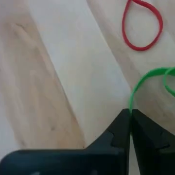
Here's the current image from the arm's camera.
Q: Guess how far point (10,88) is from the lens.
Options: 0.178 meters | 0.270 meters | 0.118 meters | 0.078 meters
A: 0.118 meters
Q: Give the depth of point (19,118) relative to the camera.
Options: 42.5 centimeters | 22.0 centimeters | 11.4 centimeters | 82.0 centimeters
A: 11.4 centimeters
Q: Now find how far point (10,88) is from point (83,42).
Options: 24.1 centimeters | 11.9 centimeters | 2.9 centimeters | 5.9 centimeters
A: 5.9 centimeters
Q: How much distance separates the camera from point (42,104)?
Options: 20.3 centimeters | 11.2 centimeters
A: 11.2 centimeters
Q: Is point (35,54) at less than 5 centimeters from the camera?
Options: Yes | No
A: No
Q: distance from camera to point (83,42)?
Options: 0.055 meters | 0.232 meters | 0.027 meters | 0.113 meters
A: 0.113 meters
